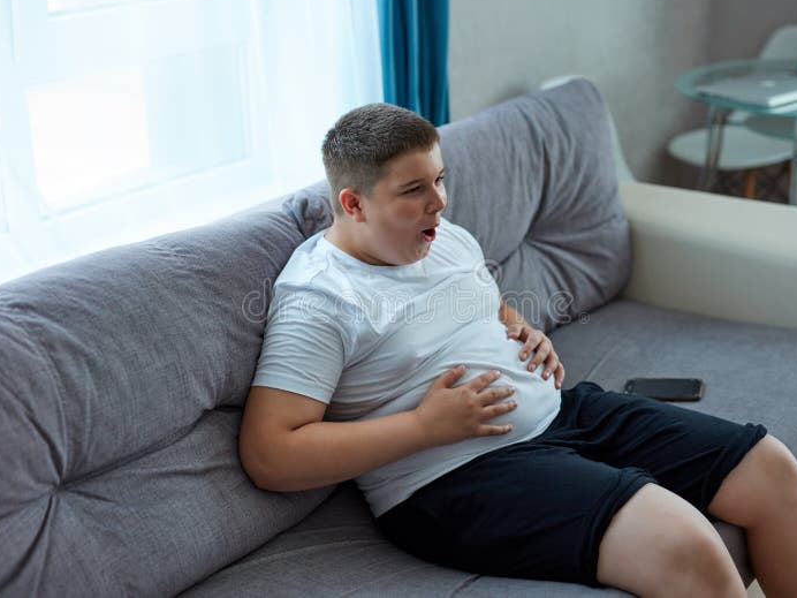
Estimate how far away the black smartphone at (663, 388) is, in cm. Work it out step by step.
Edge pixels: (622, 389), (704, 389)
Actual span parallel to the image plane: about 16.3 cm
Apparent span = 704 - 622 = 82 px
Focal length: about 1070 px
Distance = focal length * actual span / apparent span = 1070 * 16.3 / 82 = 212.7 cm
